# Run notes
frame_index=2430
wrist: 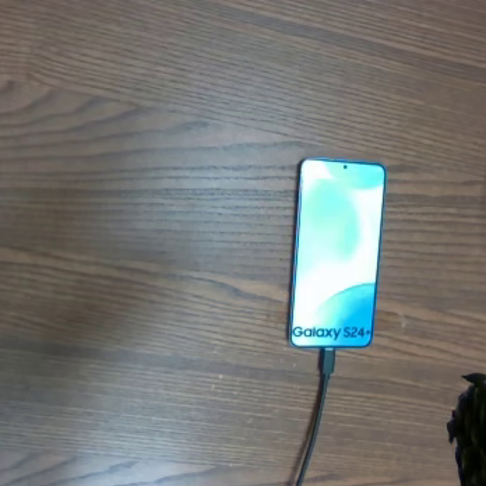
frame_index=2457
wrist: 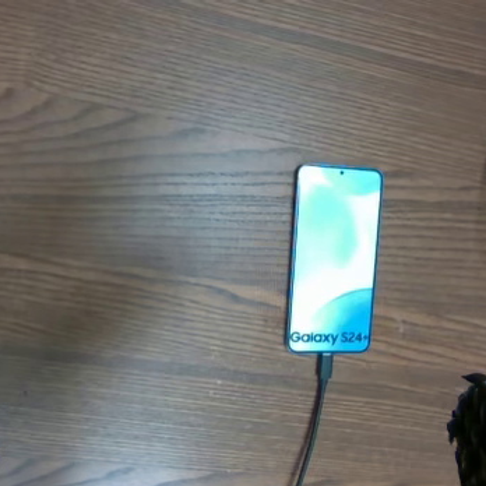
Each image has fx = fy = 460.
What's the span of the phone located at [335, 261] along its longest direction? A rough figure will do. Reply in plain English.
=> Along its longest axis, the phone located at [335, 261] measures 156 millimeters.
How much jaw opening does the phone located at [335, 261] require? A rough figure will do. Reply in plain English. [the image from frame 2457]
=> The real width of the phone located at [335, 261] is roughly 74 millimeters.
